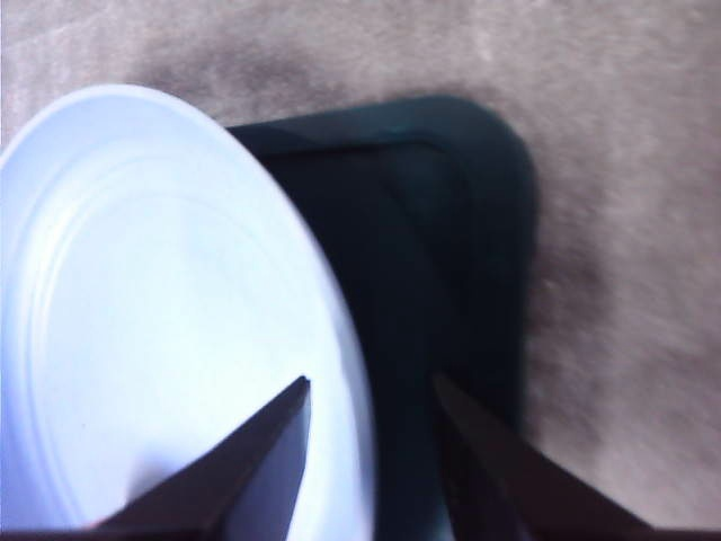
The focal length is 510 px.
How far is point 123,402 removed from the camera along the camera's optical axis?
0.184 metres

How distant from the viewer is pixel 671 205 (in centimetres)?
10.0

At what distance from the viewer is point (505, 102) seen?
11.5cm

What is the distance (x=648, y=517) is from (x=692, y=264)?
5.3cm

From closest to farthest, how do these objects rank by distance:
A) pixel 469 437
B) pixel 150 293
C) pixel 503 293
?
pixel 469 437 < pixel 503 293 < pixel 150 293

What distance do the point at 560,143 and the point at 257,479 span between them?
0.290 feet

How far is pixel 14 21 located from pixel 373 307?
0.703 ft

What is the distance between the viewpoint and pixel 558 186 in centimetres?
11.0

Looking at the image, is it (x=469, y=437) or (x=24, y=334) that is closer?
(x=469, y=437)

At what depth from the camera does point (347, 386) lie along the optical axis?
120 mm

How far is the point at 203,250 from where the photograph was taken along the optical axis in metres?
0.155

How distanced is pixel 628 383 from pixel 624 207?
3.6cm

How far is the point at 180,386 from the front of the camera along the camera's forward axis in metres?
0.167

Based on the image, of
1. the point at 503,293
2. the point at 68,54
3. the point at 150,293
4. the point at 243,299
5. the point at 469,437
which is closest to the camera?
the point at 469,437

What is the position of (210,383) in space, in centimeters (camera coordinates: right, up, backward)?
(-5.0, -3.6, -16.0)

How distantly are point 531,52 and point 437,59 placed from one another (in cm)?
2.2

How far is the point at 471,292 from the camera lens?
0.117 m

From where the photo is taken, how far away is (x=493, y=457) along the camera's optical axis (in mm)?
84

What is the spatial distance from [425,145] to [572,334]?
0.054m

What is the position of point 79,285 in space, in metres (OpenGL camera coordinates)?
(-0.107, -0.006, -0.188)

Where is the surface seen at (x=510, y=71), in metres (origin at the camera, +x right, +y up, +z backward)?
(0.031, 0.044, -0.114)

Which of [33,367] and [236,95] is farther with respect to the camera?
[33,367]

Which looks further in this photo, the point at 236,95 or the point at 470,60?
the point at 236,95
